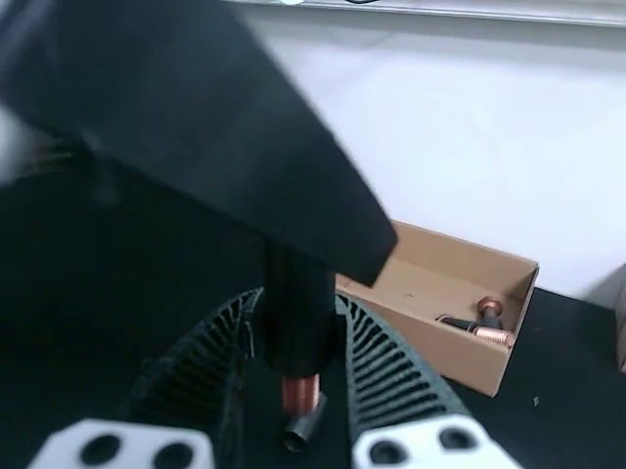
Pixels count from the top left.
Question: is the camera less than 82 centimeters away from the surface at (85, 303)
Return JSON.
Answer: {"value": true}

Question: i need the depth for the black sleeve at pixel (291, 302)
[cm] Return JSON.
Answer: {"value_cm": 11.3}

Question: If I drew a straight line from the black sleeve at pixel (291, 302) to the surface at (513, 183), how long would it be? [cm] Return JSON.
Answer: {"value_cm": 36.8}

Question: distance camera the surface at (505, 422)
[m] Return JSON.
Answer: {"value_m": 0.280}

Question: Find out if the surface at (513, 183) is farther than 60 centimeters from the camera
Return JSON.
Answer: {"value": false}

